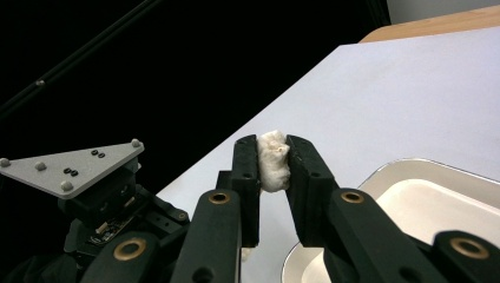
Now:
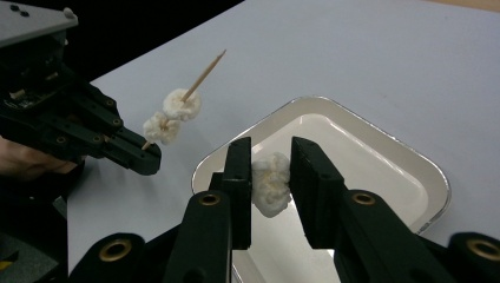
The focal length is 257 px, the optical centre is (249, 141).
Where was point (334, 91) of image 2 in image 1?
[428, 147]
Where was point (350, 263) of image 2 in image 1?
on the gripper
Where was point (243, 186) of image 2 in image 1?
on the gripper
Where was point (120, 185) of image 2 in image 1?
out of view
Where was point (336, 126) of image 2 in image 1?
[448, 191]
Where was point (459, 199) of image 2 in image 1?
out of view
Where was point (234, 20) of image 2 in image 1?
[295, 97]
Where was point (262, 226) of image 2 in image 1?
out of view
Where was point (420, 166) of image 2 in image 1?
out of view
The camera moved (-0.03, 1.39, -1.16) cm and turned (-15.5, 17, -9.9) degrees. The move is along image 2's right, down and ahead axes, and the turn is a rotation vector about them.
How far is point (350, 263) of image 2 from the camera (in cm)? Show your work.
In image 1: it moves with the camera, so can't triangulate
Depth by eye ≈ 6.2 cm
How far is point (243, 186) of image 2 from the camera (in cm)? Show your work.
In image 1: it moves with the camera, so can't triangulate
Depth by eye ≈ 7.4 cm
